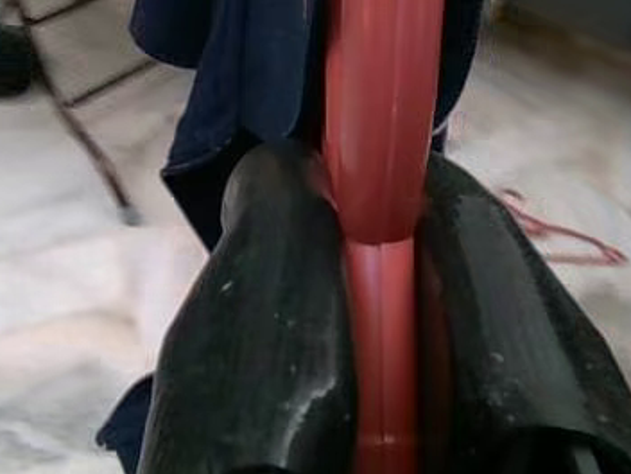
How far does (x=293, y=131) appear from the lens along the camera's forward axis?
9.7 cm

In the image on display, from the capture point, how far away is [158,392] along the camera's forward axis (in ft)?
0.20

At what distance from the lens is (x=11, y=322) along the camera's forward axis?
40.91 inches

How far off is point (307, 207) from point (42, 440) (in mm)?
965

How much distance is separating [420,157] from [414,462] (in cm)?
2.8

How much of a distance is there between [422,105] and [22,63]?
121 millimetres

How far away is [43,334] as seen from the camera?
40.75 inches

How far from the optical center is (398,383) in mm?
69

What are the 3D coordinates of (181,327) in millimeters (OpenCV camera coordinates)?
(-12, 8, 63)

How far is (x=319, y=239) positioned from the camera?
6.9cm

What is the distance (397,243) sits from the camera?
72mm

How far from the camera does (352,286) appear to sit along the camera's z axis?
0.07m

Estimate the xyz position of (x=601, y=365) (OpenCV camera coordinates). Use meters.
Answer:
(0.024, 0.011, 0.065)

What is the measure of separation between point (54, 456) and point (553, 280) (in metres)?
0.96

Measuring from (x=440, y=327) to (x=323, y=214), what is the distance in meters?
0.02

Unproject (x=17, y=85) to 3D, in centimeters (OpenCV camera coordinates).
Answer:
(-6.8, -3.4, 15.9)

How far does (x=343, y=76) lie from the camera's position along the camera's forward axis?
67mm
